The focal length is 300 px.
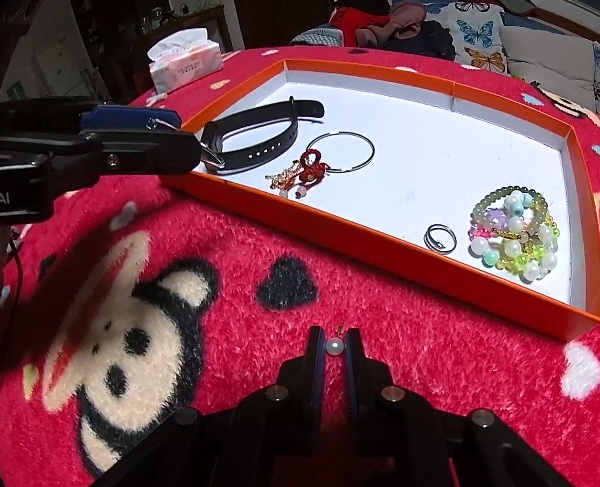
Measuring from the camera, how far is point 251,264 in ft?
0.526

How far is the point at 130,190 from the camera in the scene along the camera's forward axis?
237 mm

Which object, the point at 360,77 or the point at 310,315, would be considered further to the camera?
the point at 360,77

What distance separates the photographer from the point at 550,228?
0.420 ft

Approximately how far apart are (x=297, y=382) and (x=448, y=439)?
0.049m

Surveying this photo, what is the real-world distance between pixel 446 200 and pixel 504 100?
13.2 cm

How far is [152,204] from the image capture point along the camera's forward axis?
0.214 m

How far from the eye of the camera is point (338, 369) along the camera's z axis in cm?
11.9

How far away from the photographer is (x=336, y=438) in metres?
0.098

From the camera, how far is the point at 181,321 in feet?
0.473

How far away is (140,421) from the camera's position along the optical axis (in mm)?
111

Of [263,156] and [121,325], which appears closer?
[121,325]

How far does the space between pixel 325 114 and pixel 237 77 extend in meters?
0.217

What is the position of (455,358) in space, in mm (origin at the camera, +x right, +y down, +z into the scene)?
(68, 51, 111)

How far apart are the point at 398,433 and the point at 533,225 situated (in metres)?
0.142

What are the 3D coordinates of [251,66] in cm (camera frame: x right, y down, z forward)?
(-8.4, -28.3, 40.7)

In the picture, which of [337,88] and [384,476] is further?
[337,88]

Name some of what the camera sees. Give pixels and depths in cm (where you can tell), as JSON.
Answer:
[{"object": "pearl earring", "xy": [334, 346], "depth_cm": 12.4}, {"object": "thin silver hoop", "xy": [345, 150]}, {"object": "small ring", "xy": [439, 237]}, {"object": "orange-rimmed white tray", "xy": [379, 69], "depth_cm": 24.0}, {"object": "black wristband", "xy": [259, 138]}, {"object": "tissue pack", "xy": [184, 56], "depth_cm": 38.1}]
